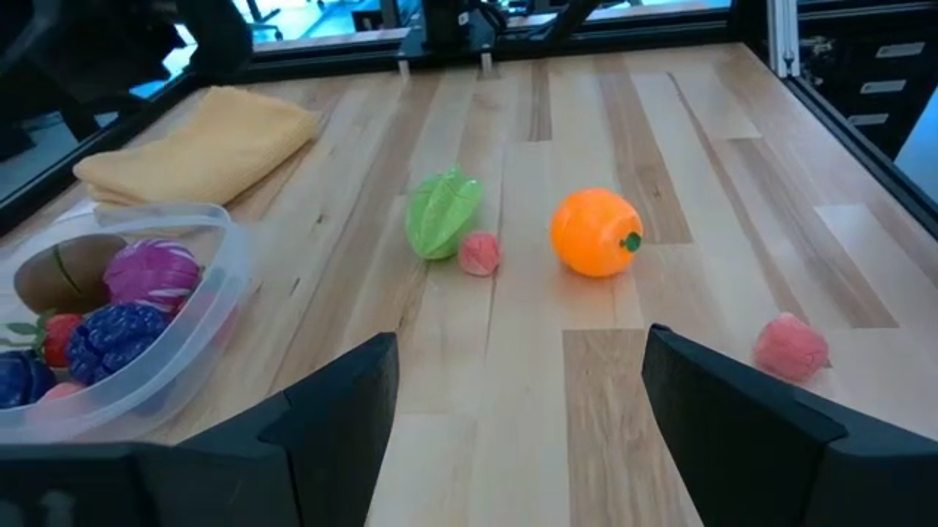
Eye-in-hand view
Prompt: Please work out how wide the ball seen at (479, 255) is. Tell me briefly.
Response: For the ball seen at (479, 255), the width is 2.8 centimetres.

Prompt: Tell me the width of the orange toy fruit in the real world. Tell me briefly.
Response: In reality, the orange toy fruit is 5.4 centimetres wide.

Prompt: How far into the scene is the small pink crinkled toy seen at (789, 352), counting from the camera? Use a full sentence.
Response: The distance between the camera and the small pink crinkled toy seen at (789, 352) comes out to 23.2 centimetres.

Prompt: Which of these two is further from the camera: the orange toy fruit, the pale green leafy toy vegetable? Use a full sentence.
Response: For the orange toy fruit versus the pale green leafy toy vegetable, the deeper object is the pale green leafy toy vegetable.

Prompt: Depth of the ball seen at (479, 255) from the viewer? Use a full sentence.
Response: The distance between the lens and the ball seen at (479, 255) is 31.5 centimetres.

